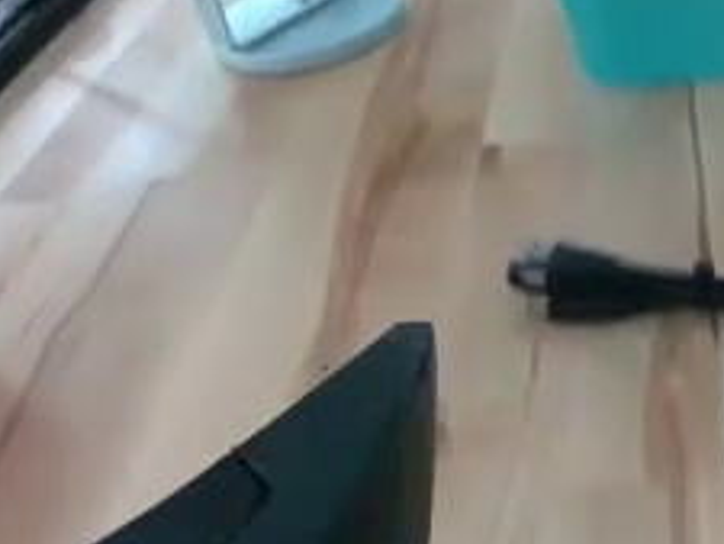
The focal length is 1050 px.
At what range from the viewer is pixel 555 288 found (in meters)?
0.35

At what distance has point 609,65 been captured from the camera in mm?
453

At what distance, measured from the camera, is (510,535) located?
29.6 centimetres

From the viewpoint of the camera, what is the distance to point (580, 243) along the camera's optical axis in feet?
1.27

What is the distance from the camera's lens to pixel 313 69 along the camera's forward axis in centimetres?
53.5

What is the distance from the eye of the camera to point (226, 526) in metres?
0.07

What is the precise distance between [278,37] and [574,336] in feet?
0.87

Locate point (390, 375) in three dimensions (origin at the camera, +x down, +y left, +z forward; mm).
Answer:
(9, -3, 92)

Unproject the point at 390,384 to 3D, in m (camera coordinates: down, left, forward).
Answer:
(0.009, -0.003, 0.090)

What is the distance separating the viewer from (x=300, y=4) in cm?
54.0

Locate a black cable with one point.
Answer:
(703, 288)

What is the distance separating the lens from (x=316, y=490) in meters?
0.07
